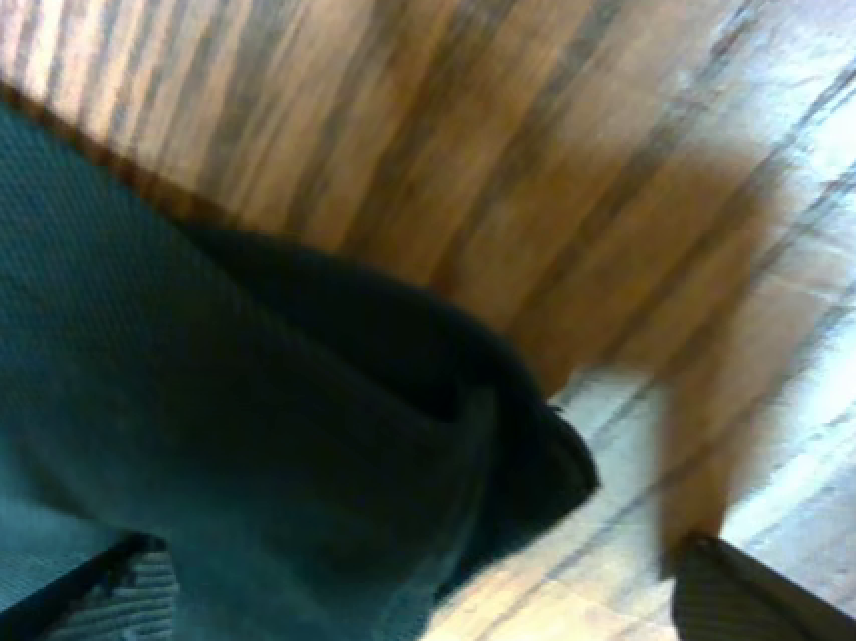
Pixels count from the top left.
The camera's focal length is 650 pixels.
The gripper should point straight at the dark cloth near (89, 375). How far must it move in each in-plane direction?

left 0.042 metres; up 0.032 metres

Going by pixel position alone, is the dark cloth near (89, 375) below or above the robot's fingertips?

above

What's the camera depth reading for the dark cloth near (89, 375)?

~0.081 metres

